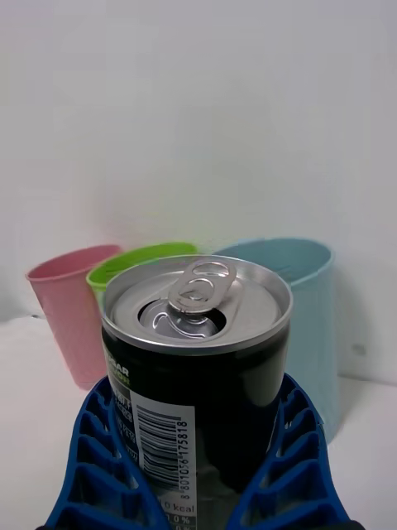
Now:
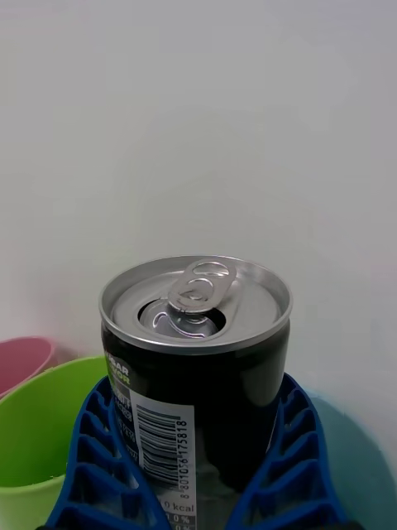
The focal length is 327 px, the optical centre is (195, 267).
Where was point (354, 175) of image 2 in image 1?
[313, 98]
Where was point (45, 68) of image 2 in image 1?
[118, 43]
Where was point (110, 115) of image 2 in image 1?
[165, 73]
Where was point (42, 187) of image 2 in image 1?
[112, 128]
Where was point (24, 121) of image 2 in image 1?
[100, 81]
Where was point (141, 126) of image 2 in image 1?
[186, 78]
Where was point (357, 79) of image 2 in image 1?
[312, 41]
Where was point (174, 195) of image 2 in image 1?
[208, 122]
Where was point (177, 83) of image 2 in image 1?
[210, 49]
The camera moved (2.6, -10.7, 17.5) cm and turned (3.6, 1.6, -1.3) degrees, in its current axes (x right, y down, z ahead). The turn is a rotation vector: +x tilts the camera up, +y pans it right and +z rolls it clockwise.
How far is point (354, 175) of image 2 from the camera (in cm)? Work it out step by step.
Match in image 1: (313, 98)
Lens distortion: small
With the camera's turn undone = (313, 98) rotated by (-3.6, -1.6, 1.3) degrees = (303, 127)
Disparity in x = 303 - 354 = -51 px
Pixels from centre = 303 - 195 = 108 px
Depth = (focal length × move right - pixels from centre × move ahead) / disparity = (327 × 2.6 - 108 × 17.5) / (-51) = (850.2 - 1890) / (-51) = -1039.8 / (-51) = 20.4 cm
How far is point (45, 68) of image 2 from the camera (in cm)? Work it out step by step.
Match in image 1: (118, 43)
Lens distortion: too large to triangulate
Estimated depth ≈ 30.7 cm
